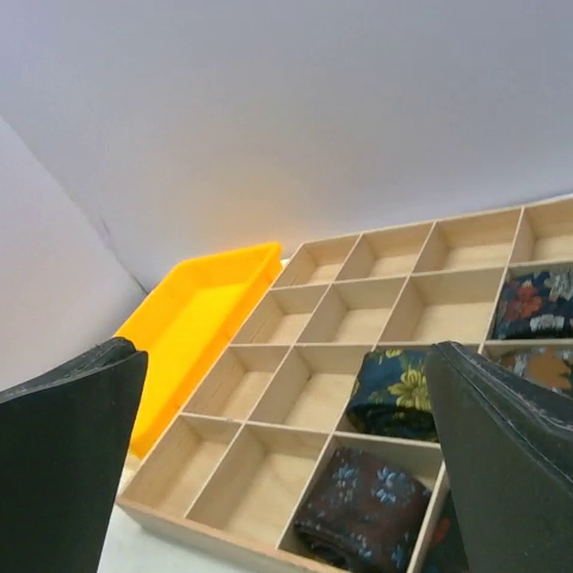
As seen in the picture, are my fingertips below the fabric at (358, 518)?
no
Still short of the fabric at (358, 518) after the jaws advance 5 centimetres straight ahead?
no
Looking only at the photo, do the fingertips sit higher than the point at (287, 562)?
yes
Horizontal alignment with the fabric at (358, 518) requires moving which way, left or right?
right
